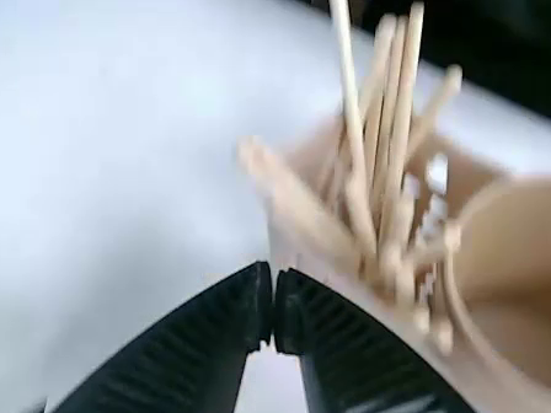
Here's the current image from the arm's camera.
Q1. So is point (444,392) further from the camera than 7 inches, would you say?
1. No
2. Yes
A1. 1.

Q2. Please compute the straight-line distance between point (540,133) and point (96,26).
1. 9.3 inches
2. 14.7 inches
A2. 2.

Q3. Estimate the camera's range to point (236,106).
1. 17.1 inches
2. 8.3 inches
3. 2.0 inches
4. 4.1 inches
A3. 1.

